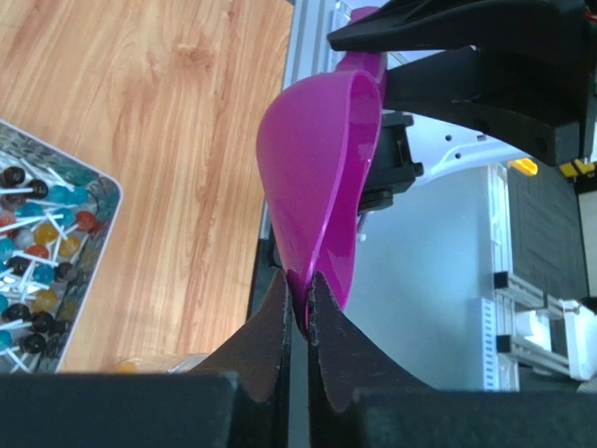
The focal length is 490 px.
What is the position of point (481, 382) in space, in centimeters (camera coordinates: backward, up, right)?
(-75.7, -24.4, 28.2)

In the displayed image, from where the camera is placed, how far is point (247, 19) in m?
0.564

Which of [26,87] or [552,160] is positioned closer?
[552,160]

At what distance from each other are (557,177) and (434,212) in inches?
135.05

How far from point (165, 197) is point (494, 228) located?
657 millimetres

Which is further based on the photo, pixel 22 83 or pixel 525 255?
pixel 525 255

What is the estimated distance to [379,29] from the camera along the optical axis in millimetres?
235

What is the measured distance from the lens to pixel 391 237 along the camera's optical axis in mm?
664

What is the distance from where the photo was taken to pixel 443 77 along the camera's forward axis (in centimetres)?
24.5

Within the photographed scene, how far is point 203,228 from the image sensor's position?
0.466m

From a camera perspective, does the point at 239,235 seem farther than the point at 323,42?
No

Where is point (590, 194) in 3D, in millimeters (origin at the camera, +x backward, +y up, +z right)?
(-3812, 235, 2293)

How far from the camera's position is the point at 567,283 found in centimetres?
337.8

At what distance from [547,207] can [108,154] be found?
11.584 feet

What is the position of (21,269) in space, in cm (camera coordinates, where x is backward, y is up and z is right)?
(-33.6, -3.1, -18.8)

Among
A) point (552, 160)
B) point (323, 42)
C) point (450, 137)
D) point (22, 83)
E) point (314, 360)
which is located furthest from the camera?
point (323, 42)

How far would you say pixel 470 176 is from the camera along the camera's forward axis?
87.2 centimetres

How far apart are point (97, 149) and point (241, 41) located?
0.225m

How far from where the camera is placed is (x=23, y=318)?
33.1 cm

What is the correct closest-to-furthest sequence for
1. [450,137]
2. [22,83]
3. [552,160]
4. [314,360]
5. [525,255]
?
[314,360] < [552,160] < [22,83] < [450,137] < [525,255]

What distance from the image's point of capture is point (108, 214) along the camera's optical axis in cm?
36.5

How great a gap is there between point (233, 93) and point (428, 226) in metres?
0.368

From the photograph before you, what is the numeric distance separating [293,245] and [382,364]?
0.059m
